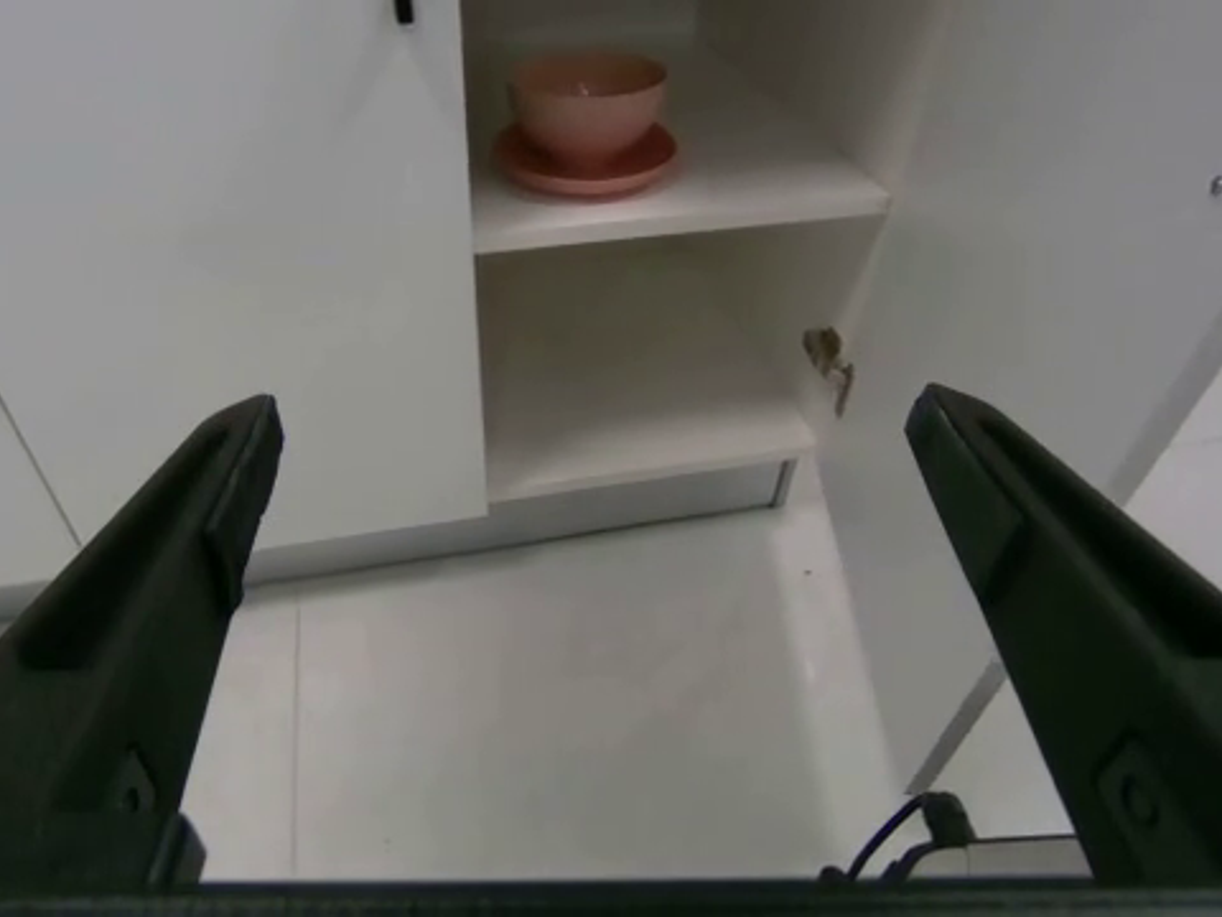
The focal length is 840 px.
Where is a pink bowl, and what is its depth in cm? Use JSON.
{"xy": [591, 126], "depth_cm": 69.3}
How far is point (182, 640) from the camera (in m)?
0.095
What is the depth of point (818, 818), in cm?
72.0
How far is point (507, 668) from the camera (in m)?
0.821
